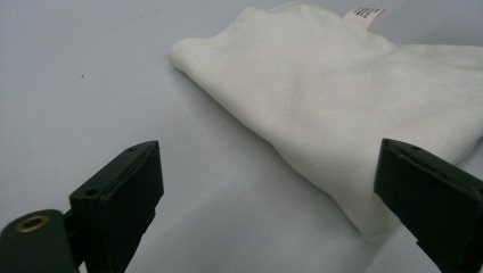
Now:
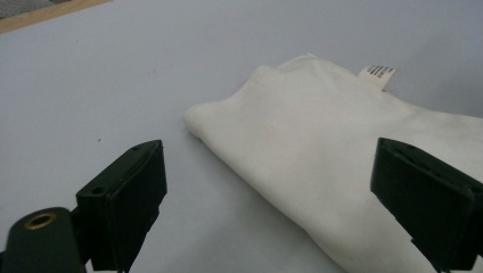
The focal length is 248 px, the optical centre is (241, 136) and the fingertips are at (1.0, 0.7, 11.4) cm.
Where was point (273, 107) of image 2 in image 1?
[258, 42]
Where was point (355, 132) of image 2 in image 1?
[337, 67]
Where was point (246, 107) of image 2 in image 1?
[231, 42]
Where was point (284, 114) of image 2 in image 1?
[268, 48]
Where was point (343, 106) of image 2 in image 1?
[327, 42]
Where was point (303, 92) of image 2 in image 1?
[288, 31]
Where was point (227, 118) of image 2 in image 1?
[212, 51]
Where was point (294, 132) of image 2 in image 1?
[277, 64]
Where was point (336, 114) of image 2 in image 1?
[319, 49]
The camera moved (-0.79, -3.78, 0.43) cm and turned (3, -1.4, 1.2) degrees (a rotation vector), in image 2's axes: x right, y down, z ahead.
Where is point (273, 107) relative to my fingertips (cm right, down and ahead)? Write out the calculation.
Match in image 1: (258, 42)
Lens distortion: small
Corrected for the turn = (258, 42) rotated by (-3, 1.4, -1.2) degrees = (262, 56)
Shift in y = 56 - 107 = -51 px
Pixels from centre = 56 - 136 = -80 px
Depth = (focal length * move down - pixels from centre * move ahead) / shift = (248 * (-3.78) - (-80) * 0.43) / (-51) = (-937.44 - (-34.4)) / (-51) = -903.04 / (-51) = 17.7 cm
Right of the camera = (x - centre x) * depth / focal length = (273 - 241) * 17.7 / 248 = 2.3 cm
Down from the camera = (y - centre y) * depth / focal length = (107 - 136) * 17.7 / 248 = -2.1 cm
Offset = (right, down, depth) - fingertips = (2.3, -2.1, 17.7) - (1.0, 0.7, 11.4) = (1.3, -2.8, 6.3) cm
If I closed now, would that point be between the fingertips? no
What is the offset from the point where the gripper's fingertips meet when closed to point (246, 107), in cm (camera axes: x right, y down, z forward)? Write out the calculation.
Match in image 1: (231, 42)
Lens distortion: small
Corrected for the turn = (231, 42) rotated by (-3, 1.4, -1.2) degrees = (235, 57)
Shift in y = 57 - 107 = -50 px
Pixels from centre = 57 - 136 = -79 px
Depth = (focal length * move down - pixels from centre * move ahead) / shift = (248 * (-3.78) - (-79) * 0.43) / (-50) = (-937.44 - (-33.97)) / (-50) = -903.47 / (-50) = 18.1 cm
Right of the camera = (x - centre x) * depth / focal length = (246 - 241) * 18.1 / 248 = 0.4 cm
Down from the camera = (y - centre y) * depth / focal length = (107 - 136) * 18.1 / 248 = -2.1 cm
Offset = (right, down, depth) - fingertips = (0.4, -2.1, 18.1) - (1.0, 0.7, 11.4) = (-0.6, -2.8, 6.7) cm
If I closed now, would that point be between the fingertips? no
